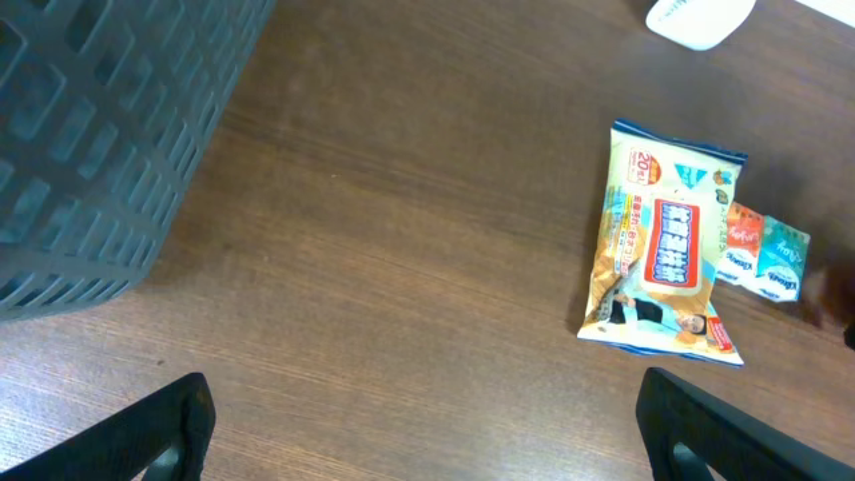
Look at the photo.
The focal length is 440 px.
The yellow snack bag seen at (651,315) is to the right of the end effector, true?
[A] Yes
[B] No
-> [A] Yes
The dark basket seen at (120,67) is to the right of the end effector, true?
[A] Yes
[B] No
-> [B] No
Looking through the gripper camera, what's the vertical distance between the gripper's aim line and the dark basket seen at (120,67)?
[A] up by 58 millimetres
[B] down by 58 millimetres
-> [A] up by 58 millimetres
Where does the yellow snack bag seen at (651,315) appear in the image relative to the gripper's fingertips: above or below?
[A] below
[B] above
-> [B] above
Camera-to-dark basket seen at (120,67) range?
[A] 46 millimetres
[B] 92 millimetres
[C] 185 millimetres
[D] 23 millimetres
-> [C] 185 millimetres
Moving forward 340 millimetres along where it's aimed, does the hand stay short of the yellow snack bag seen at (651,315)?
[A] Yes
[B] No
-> [B] No
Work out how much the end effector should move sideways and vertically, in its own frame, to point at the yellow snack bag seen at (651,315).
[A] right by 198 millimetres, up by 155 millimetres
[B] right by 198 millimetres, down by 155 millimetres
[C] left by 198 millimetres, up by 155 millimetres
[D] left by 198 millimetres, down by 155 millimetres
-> [B] right by 198 millimetres, down by 155 millimetres
